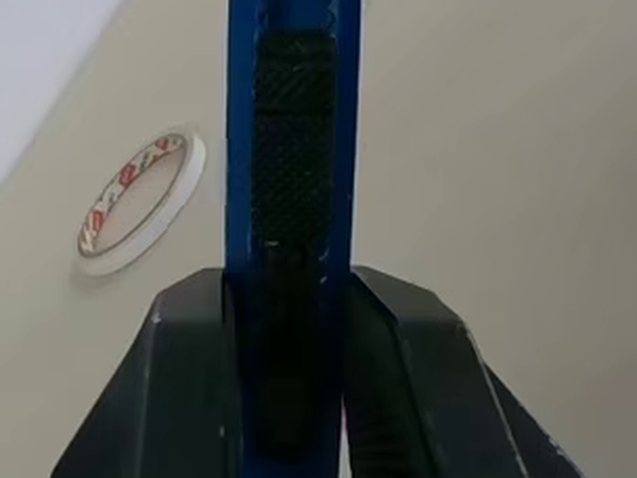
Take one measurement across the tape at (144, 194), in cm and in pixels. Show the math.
Actual size ≈ 9.3 cm
Opposite edges: (86, 273), (192, 132)
Size in the image = √((192 − 86)² + (273 − 132)²) = 176 px
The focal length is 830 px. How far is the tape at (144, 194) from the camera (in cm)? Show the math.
Depth = focal length × actual size ÷ size in the image = 830 × 9.3 ÷ 176 = 43.9 cm
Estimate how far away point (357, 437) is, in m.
0.08
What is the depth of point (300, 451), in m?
0.09
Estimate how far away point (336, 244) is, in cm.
8.8
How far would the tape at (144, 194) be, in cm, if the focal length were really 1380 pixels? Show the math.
Depth = focal length × actual size ÷ size in the image = 1380 × 9.3 ÷ 176 = 72.9 cm
